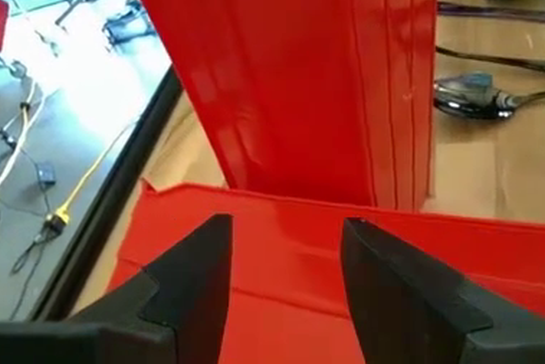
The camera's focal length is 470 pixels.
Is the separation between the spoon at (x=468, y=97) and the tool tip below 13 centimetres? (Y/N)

N.

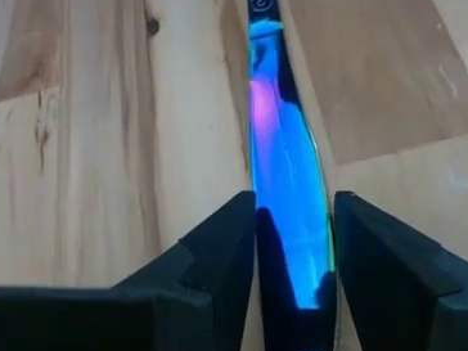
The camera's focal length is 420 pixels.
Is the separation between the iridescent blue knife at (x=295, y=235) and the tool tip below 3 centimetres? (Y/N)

Y.

